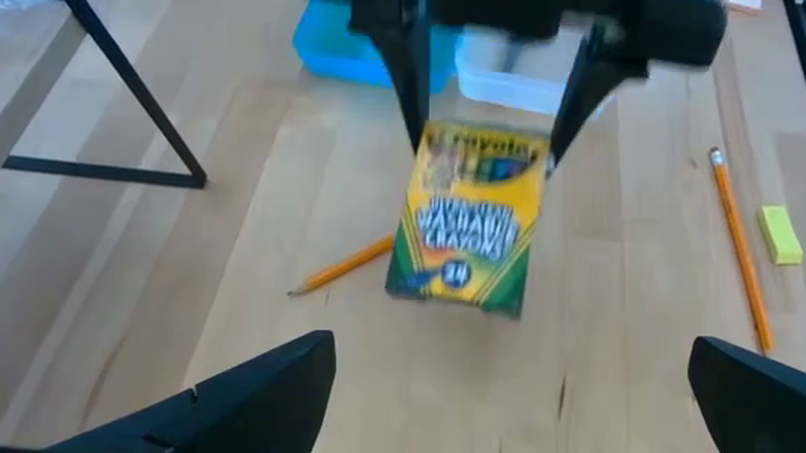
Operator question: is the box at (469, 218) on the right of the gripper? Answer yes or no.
No
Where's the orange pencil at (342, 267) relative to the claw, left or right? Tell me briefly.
Left, no doubt.
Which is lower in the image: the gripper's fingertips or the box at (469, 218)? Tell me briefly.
The gripper's fingertips are lower in the image.
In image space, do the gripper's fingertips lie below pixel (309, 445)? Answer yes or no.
No.
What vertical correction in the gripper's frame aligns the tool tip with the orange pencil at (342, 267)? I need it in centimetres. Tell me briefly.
Shift 5.6 centimeters down.
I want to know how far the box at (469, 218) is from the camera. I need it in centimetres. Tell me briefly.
25.0 centimeters.
